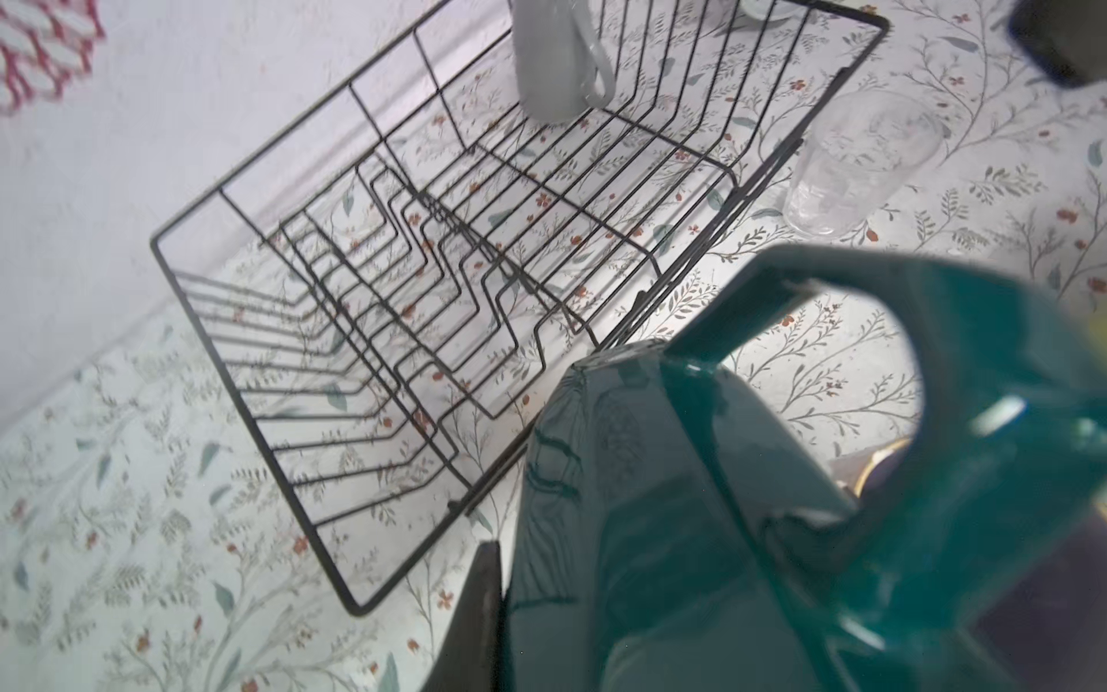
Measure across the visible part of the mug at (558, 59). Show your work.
Physical size ≈ 8.3 cm
Opposite edges: (515, 63), (606, 55)
Size in the image = √((606 - 515)² + (63 - 55)²) = 91 px
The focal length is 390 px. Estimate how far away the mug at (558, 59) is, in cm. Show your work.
Distance = focal length × physical size / size in the image = 390 × 8.3 / 91 = 35.6 cm
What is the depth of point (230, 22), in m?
0.36
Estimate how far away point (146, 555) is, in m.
0.32
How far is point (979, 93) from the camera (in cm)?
33.5
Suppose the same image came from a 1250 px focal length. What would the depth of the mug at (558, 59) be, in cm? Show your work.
Distance = focal length × physical size / size in the image = 1250 × 8.3 / 91 = 114.0 cm
